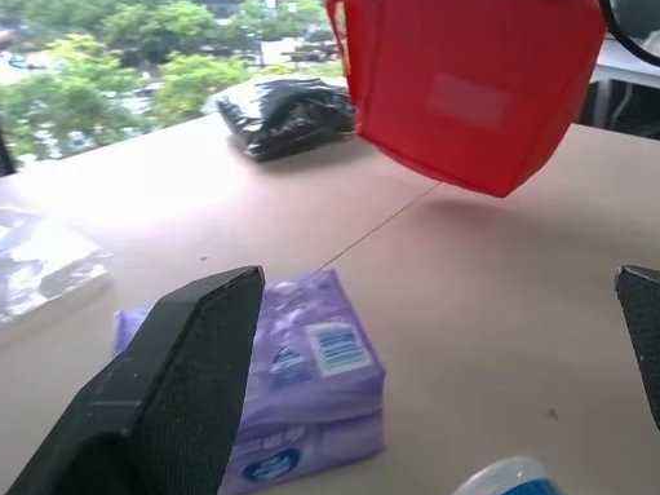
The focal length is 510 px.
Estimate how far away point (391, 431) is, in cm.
26.8
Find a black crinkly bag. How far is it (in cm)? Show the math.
Pixel: (287, 115)
Edge pixels: (271, 76), (296, 151)
Apparent span = sqrt((296 - 271)**2 + (151 - 76)**2) = 79 px
True span ~ 9.6 cm
Depth = focal length * true span / apparent span = 510 * 9.6 / 79 = 62.0 cm
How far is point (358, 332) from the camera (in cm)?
24.8
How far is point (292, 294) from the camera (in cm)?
27.6
